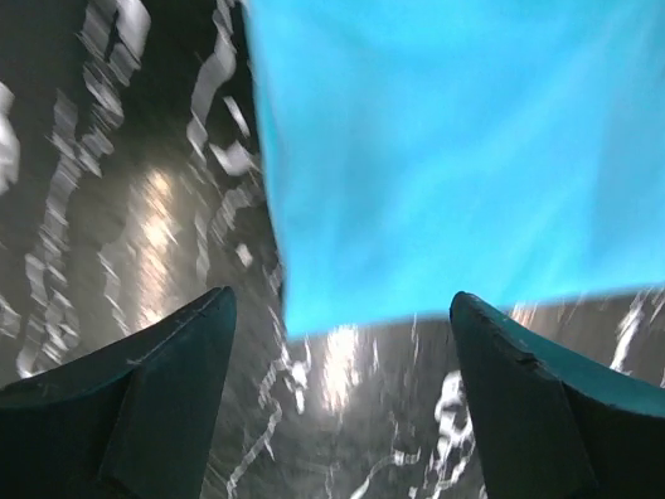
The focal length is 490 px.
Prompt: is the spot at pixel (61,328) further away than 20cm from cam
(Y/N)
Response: Y

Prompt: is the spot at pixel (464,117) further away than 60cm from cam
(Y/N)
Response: N

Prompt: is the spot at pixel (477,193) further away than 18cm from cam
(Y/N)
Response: Y

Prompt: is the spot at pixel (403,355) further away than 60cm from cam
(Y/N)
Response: N

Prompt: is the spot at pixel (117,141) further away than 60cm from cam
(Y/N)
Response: N

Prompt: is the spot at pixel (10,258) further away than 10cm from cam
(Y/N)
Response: Y

